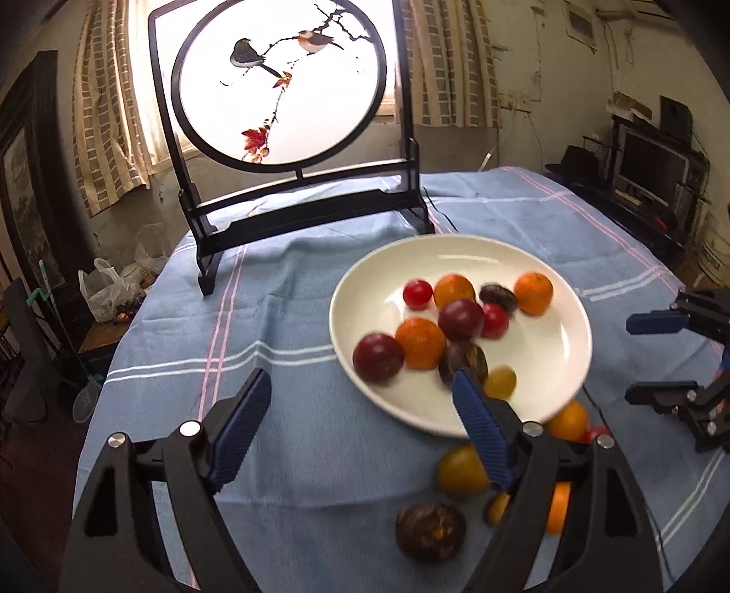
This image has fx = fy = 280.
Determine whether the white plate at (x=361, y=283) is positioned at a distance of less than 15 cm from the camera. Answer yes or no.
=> No
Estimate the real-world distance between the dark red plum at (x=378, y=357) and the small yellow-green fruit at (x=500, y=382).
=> 9.2 cm
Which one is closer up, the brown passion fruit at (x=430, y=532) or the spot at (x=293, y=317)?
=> The brown passion fruit at (x=430, y=532)
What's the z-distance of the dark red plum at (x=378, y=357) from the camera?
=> 19.8 cm
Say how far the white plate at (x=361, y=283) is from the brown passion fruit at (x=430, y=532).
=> 23.9 cm
